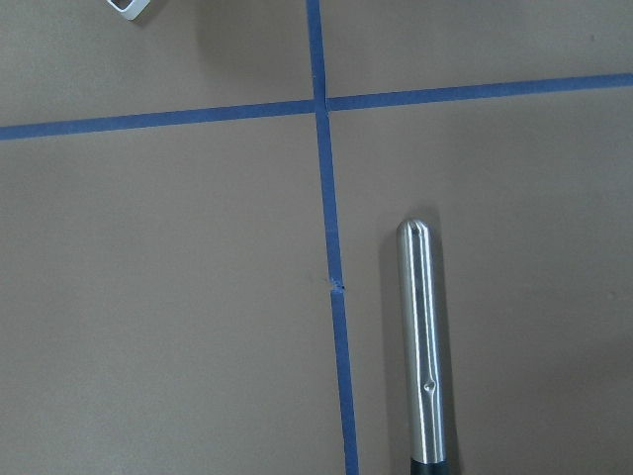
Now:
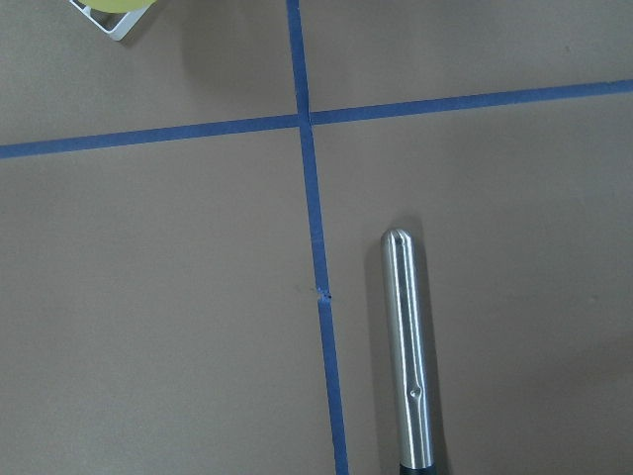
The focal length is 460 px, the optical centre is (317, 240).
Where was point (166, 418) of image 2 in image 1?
[174, 407]
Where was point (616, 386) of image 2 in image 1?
[632, 384]
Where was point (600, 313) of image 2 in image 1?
[618, 309]
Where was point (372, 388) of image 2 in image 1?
[384, 381]
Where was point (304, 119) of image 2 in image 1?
[320, 105]
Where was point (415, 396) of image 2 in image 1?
[429, 390]
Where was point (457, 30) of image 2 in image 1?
[480, 16]
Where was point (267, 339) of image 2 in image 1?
[278, 330]
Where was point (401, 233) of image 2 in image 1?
[418, 223]
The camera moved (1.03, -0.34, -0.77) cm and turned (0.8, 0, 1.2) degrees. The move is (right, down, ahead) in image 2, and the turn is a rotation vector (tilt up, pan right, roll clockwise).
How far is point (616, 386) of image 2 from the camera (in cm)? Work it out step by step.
In image 1: (632, 384)
Lens distortion: small
Without the rotation = (632, 384) rotated by (-0.8, 0, -1.2) degrees = (636, 384)
Disparity in x = 636 - 616 = 20 px
Pixels from centre = 636 - 317 = 319 px
Depth = (focal length * move right - pixels from centre * move ahead) / disparity = (460 * 1.03 - 319 * (-0.77)) / 20 = (473.8 - (-245.63)) / 20 = 719.43 / 20 = 36.0 cm
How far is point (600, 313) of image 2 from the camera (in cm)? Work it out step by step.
In image 1: (618, 309)
Lens distortion: small
Without the rotation = (618, 309) rotated by (-0.8, 0, -1.2) degrees = (620, 309)
Disparity in x = 620 - 600 = 20 px
Pixels from centre = 620 - 317 = 303 px
Depth = (focal length * move right - pixels from centre * move ahead) / disparity = (460 * 1.03 - 303 * (-0.77)) / 20 = (473.8 - (-233.31)) / 20 = 707.11 / 20 = 35.4 cm
